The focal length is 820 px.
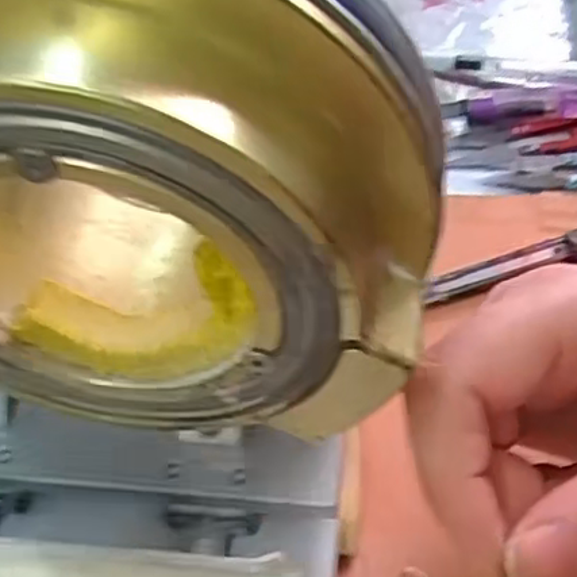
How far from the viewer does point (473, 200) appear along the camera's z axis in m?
0.35

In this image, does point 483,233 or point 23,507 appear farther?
point 483,233

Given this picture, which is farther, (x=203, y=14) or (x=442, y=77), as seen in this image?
(x=442, y=77)

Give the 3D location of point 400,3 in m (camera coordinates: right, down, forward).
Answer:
(0.062, -0.158, 0.450)

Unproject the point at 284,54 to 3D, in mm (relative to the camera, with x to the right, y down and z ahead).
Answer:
(0, -36, 127)

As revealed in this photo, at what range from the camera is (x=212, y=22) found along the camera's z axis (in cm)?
12.5

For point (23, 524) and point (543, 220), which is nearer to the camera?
point (23, 524)

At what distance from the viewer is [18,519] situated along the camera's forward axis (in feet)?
0.86

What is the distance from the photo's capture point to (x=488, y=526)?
0.557 ft

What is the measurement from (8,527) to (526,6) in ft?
1.20

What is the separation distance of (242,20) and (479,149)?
0.27 metres

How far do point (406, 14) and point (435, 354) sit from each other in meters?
0.32

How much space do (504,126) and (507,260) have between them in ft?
0.27

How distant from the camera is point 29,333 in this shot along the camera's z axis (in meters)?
0.17

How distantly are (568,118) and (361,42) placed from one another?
0.28 m

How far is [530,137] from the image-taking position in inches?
14.73

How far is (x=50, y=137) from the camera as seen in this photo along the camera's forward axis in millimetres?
121

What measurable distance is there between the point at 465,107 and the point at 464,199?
0.06m

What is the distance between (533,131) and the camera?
0.38 m

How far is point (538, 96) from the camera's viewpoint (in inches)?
14.85

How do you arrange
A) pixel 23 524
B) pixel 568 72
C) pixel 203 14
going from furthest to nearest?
pixel 568 72
pixel 23 524
pixel 203 14

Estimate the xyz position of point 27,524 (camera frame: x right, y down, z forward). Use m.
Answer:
(-0.081, 0.074, 0.263)

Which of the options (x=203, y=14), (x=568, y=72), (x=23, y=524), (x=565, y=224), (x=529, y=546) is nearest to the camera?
(x=203, y=14)
